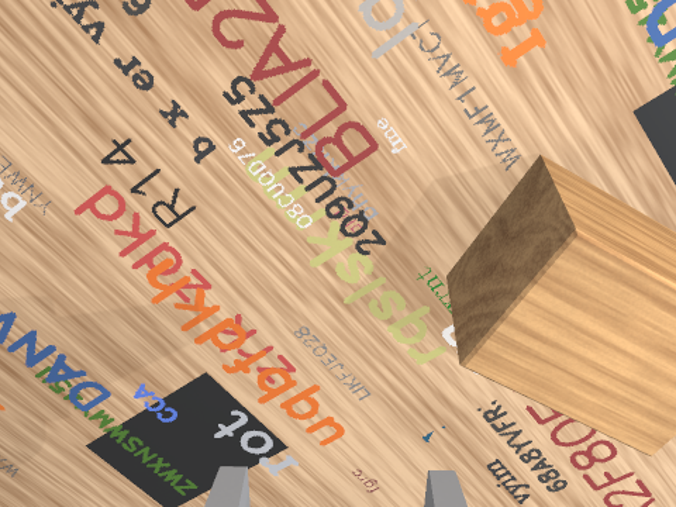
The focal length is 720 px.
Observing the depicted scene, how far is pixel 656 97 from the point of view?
194mm

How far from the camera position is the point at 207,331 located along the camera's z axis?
0.242m

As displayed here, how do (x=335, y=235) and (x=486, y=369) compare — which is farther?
(x=335, y=235)

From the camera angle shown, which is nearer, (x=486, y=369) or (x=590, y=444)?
(x=486, y=369)

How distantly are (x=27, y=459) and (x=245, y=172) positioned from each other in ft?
0.502

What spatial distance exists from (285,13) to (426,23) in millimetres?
36

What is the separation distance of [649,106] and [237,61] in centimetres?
11.2

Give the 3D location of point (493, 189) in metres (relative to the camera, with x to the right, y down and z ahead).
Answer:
(0.045, -0.019, 0.210)

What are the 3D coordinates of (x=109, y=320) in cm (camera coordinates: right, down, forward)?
(-7.6, 2.2, 24.1)

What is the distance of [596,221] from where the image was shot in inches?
7.06

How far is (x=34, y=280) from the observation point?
234mm

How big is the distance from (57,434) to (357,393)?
0.373 ft

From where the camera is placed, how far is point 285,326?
9.43 inches

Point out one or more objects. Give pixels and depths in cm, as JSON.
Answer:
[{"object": "block", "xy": [600, 311], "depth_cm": 17.7}]

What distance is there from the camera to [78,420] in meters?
0.266

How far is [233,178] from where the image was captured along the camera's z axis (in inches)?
8.35

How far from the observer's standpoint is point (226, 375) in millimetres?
252
